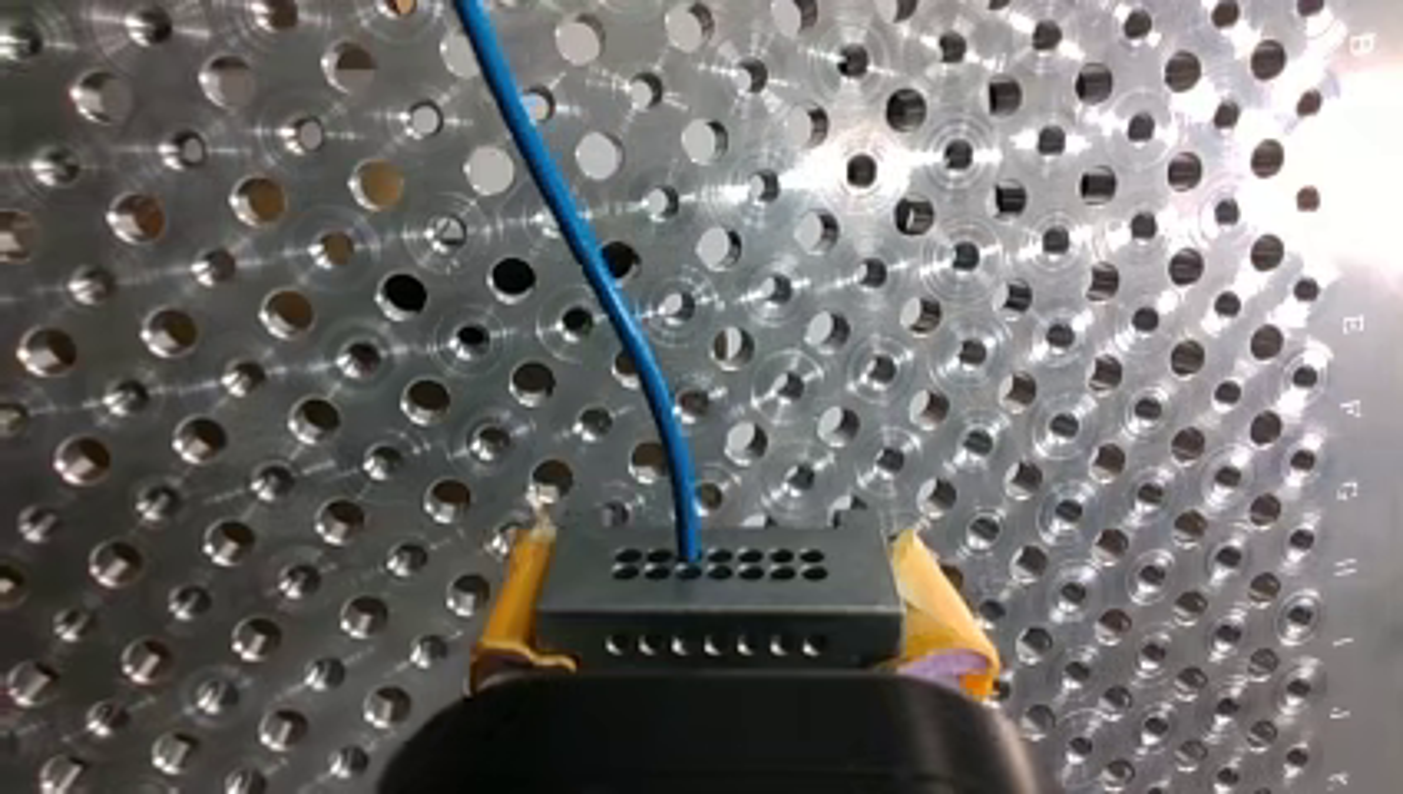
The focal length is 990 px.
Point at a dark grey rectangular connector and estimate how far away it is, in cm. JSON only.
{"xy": [785, 603], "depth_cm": 11.9}
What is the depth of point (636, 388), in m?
0.20
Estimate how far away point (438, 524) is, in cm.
19.5
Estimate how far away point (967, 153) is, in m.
0.20
